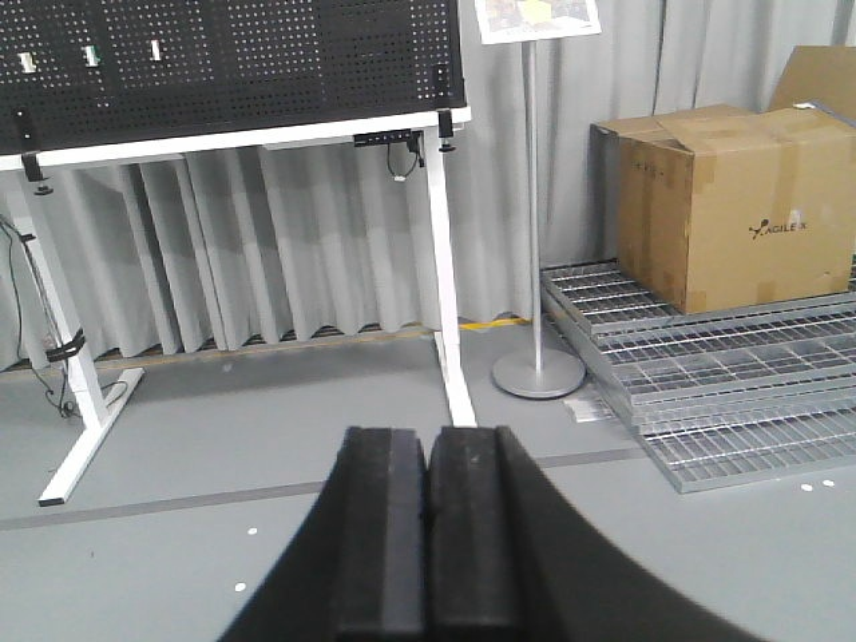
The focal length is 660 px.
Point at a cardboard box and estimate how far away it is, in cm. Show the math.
Location: (738, 214)
Edge pixels: (732, 116), (743, 305)
Span in the image = sqrt((743 - 732)^2 + (305 - 116)^2) = 189 px
Physical span: about 52.9 cm
Distance from the camera = focal length * physical span / span in the image = 660 * 52.9 / 189 = 184.7 cm
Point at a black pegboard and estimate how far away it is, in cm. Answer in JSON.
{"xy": [248, 63], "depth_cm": 136.7}
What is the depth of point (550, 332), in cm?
225.1
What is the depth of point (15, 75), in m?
1.334
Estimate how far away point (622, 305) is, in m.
1.974
